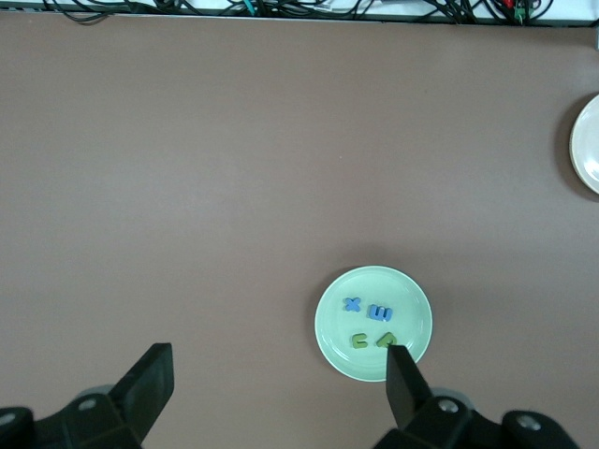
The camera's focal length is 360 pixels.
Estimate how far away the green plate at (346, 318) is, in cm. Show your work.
Physical size ≈ 19.8 cm
Edges: (322, 350), (423, 293)
Apparent size = sqrt((423 - 322)^2 + (350 - 293)^2) = 116 px
Depth = focal length * physical size / apparent size = 360 * 19.8 / 116 = 61.4 cm
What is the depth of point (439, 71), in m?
0.633
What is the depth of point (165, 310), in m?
0.634
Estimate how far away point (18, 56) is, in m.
0.617
